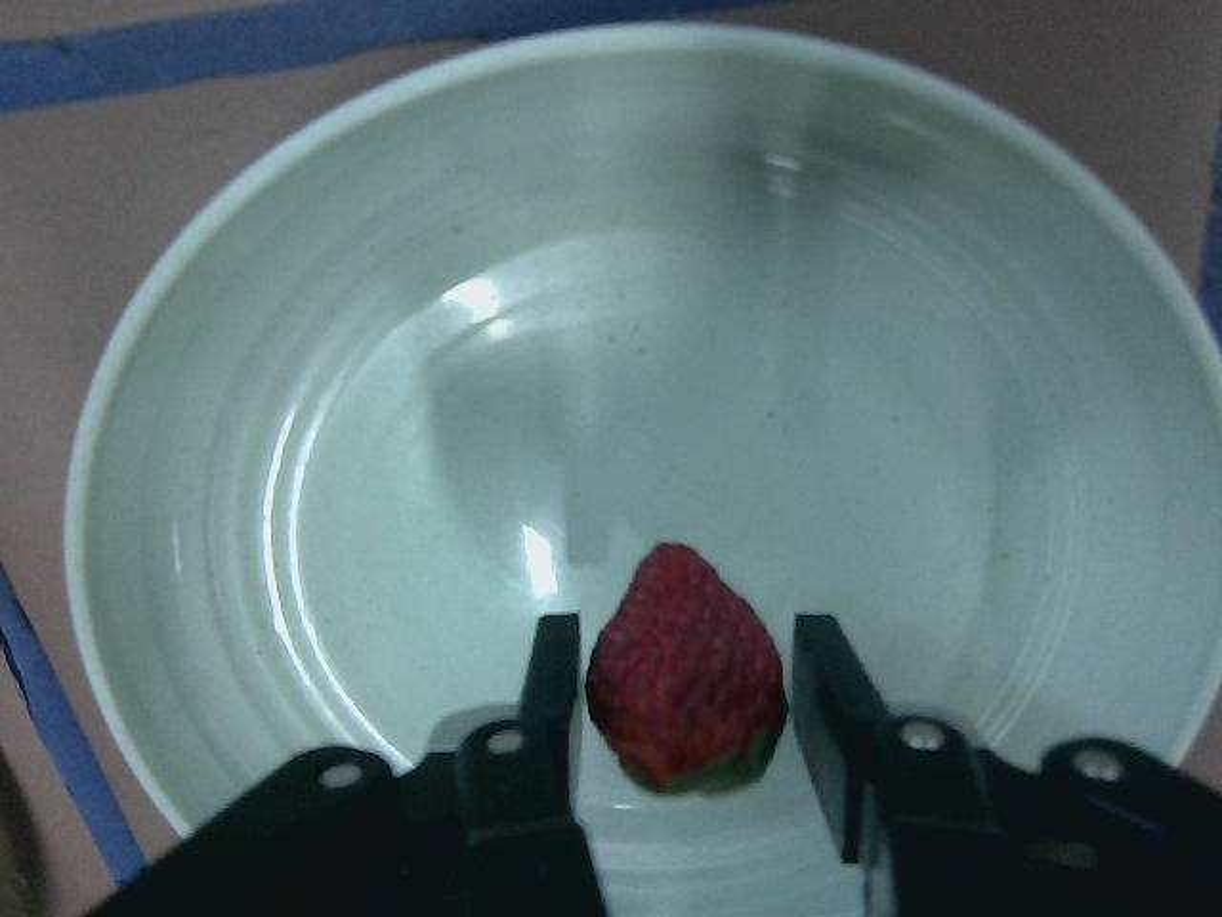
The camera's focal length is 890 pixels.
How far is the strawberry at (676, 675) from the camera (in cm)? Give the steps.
Real span ≈ 3.3 cm
Edges: (615, 614), (765, 764)
Span in pixels = sqrt((765 - 615)^2 + (764 - 614)^2) = 212 px
Distance = focal length * real span / span in pixels = 890 * 3.3 / 212 = 13.9 cm
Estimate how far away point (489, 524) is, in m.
0.163
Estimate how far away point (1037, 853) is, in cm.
9.8
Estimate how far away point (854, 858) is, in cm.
12.3
